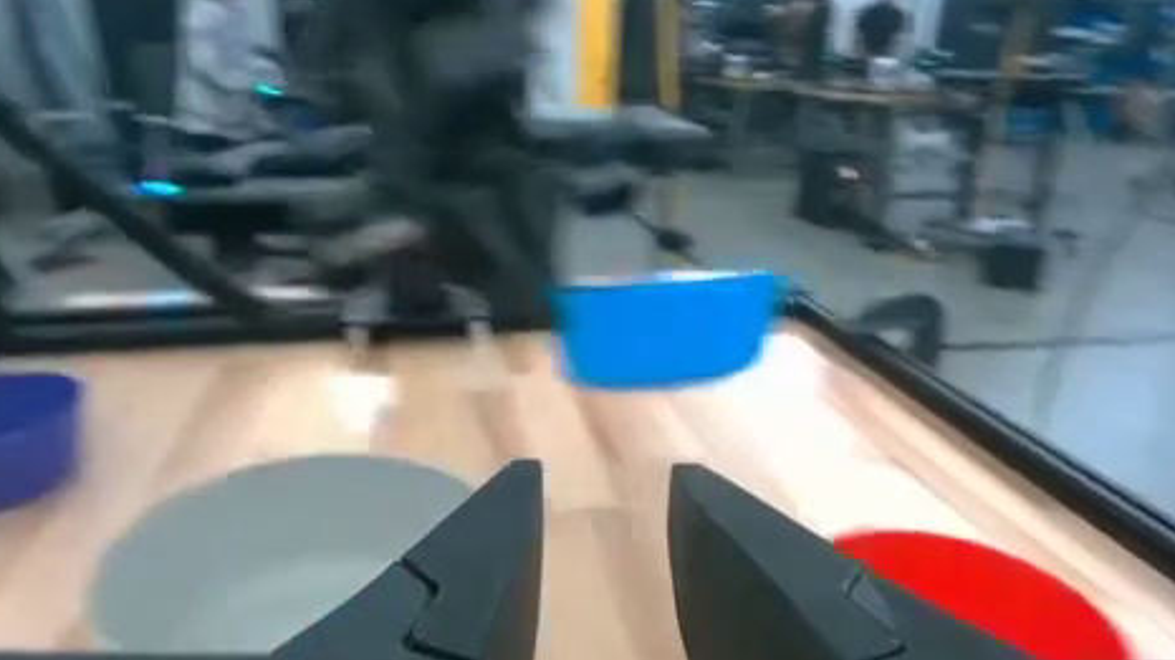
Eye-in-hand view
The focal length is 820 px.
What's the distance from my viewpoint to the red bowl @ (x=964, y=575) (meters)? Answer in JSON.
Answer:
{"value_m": 0.349}
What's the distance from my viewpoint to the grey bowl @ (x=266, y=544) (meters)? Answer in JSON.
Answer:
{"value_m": 0.386}
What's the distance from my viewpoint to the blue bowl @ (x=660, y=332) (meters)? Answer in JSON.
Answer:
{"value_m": 0.350}
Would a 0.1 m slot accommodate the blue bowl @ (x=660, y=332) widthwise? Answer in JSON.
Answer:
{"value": true}
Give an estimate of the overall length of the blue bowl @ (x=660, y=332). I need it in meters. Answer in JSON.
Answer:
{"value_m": 0.096}
